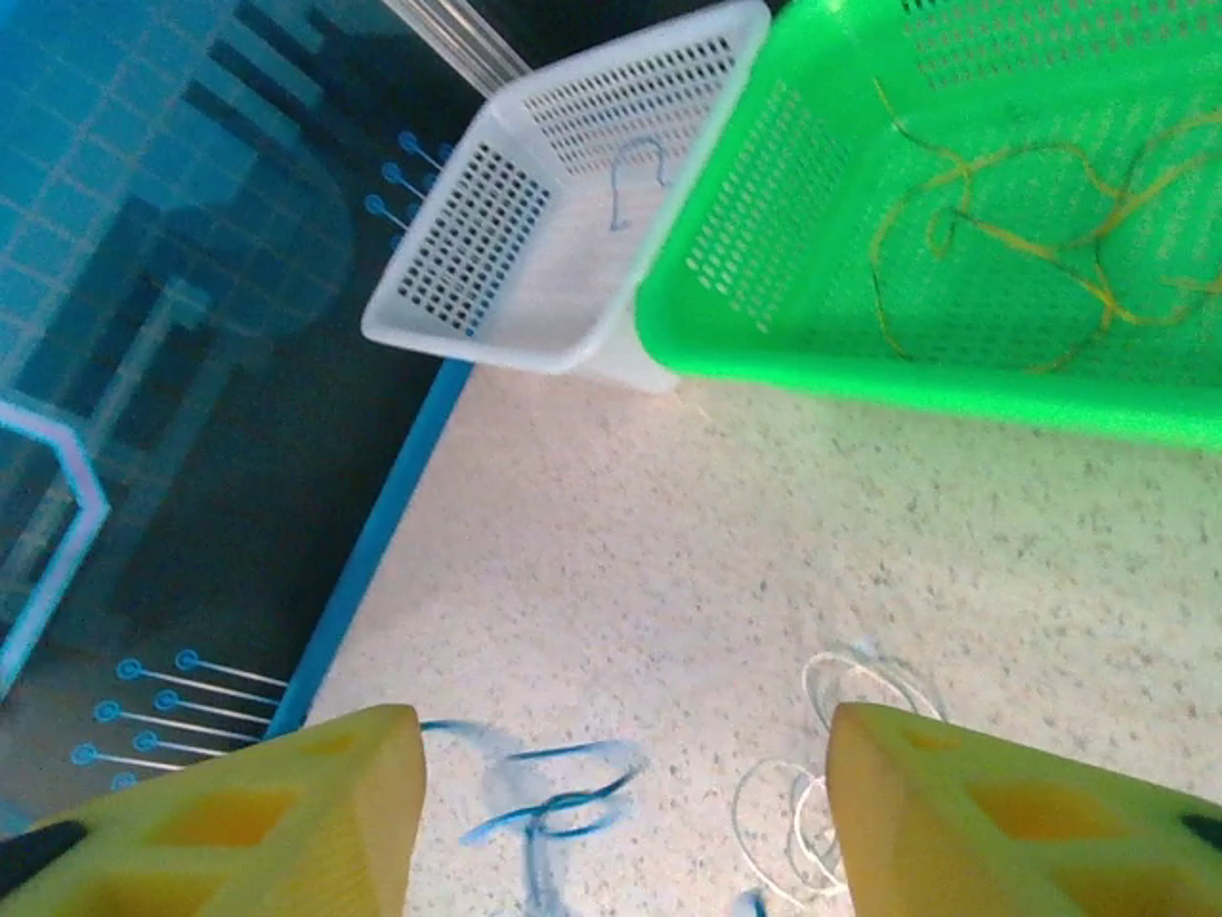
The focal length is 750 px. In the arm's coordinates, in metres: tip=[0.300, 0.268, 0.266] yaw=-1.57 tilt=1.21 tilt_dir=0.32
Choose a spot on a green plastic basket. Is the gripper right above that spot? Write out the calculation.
Green plastic basket: at (757, 291)
Where the gripper would land: (1107, 908)
Offset right in the picture ≈ -0.066 m
Offset up in the picture ≈ 0.315 m
Picture right, in the arm's axes = (cos(yaw), sin(yaw)) = (cos(-1.57), sin(-1.57)) = (0.001, -1.000)
Picture up, in the arm's axes = (-sin(yaw), cos(yaw)) = (1.000, 0.001)
Move = offset right · picture right + offset up · picture up = -0.066 · (0.001, -1.000) + 0.315 · (1.000, 0.001) = (0.315, 0.066) m
Goal = tip + move = (0.300, 0.268) + (0.315, 0.066) = (0.615, 0.334) m
Length of the move = √(0.315² + 0.066²) = 0.322 m
Lined up (within 0.02 m)? 0.322 ≥ 0.02, so no
